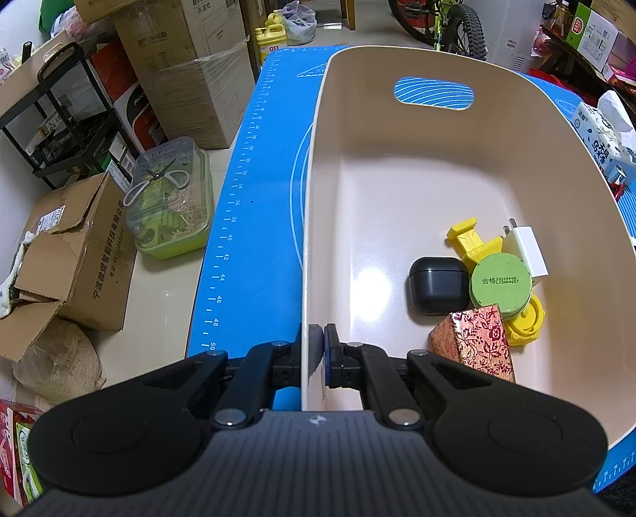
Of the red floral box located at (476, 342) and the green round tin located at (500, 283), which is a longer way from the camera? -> The green round tin
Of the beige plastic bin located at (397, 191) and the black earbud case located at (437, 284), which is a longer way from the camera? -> The beige plastic bin
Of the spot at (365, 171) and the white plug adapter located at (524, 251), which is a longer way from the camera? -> The spot at (365, 171)
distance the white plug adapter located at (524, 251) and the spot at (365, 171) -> 0.164 metres
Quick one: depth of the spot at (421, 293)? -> 0.197 metres
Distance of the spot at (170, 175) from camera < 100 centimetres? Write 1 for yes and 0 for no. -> 1
